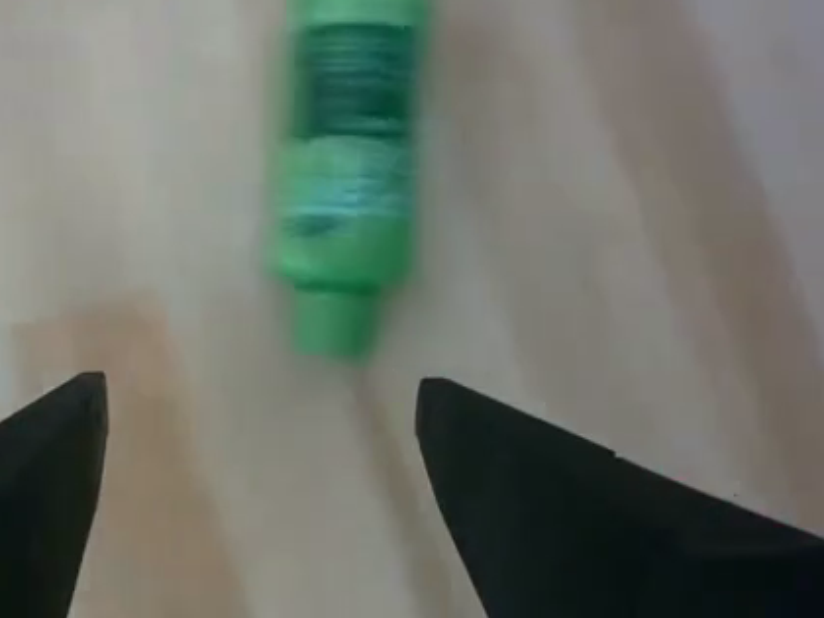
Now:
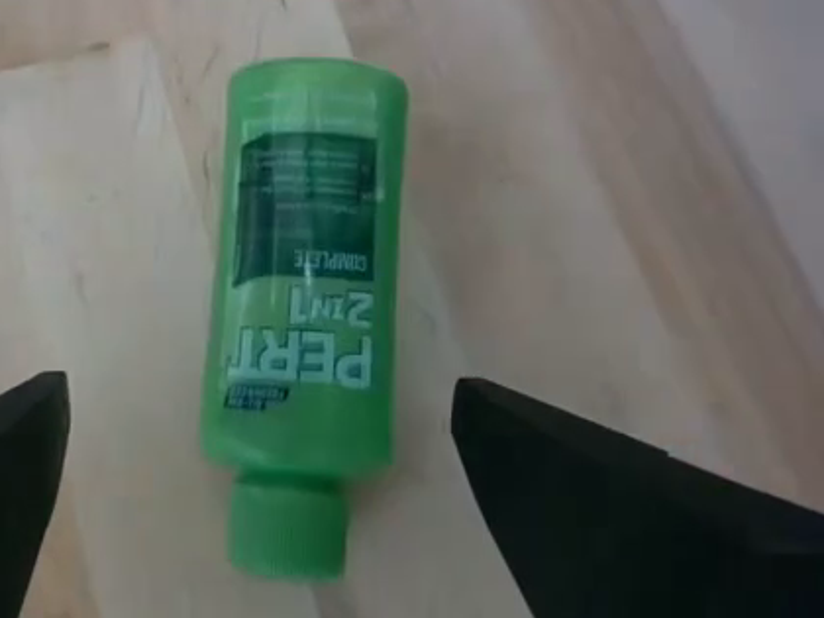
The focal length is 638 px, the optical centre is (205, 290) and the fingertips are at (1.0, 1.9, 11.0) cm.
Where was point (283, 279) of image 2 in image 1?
[334, 138]
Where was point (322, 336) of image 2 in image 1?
[363, 180]
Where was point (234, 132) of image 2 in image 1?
[292, 23]
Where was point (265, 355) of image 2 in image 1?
[320, 194]
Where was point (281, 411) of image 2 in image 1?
[329, 236]
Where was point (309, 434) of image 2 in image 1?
[350, 254]
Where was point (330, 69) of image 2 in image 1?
out of view
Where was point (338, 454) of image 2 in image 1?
[372, 267]
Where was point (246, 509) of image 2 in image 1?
[302, 309]
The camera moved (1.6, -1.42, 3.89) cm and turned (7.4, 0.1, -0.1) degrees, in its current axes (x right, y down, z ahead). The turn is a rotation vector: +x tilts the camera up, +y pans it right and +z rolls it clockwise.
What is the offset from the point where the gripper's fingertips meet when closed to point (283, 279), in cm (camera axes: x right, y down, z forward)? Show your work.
In image 1: (334, 138)
Lens distortion: small
Without the rotation = (334, 138) rotated by (-7.4, -0.1, 0.1) degrees = (330, 223)
Disparity in y = 223 - 279 = -56 px
Pixels from centre = 223 - 290 = -67 px
Depth = (focal length * move down - pixels from centre * move ahead) / disparity = (638 * (-1.42) - (-67) * 3.89) / (-56) = (-905.96 - (-260.63)) / (-56) = -645.33 / (-56) = 11.5 cm
Right of the camera = (x - centre x) * depth / focal length = (283 - 205) * 11.5 / 638 = 1.4 cm
Down from the camera = (y - centre y) * depth / focal length = (279 - 290) * 11.5 / 638 = -0.2 cm
From the fingertips = (right, down, depth) - fingertips = (1.4, -0.2, 11.5) - (1.0, 1.9, 11.0) = (0.4, -2.1, 0.5) cm
Would the fingertips close on that exact spot? maybe
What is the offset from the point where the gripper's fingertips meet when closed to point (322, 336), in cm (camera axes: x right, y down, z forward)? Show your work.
In image 1: (363, 180)
Lens distortion: small
Without the rotation = (363, 180) rotated by (-7.4, -0.1, 0.1) degrees = (360, 264)
Disparity in y = 264 - 336 = -72 px
Pixels from centre = 264 - 290 = -26 px
Depth = (focal length * move down - pixels from centre * move ahead) / disparity = (638 * (-1.42) - (-26) * 3.89) / (-72) = (-905.96 - (-101.14)) / (-72) = -804.82 / (-72) = 11.2 cm
Right of the camera = (x - centre x) * depth / focal length = (322 - 205) * 11.2 / 638 = 2.1 cm
Down from the camera = (y - centre y) * depth / focal length = (336 - 290) * 11.2 / 638 = 0.8 cm
From the fingertips = (right, down, depth) - fingertips = (2.1, 0.8, 11.2) - (1.0, 1.9, 11.0) = (1.1, -1.1, 0.2) cm
Would the fingertips close on that exact spot? maybe
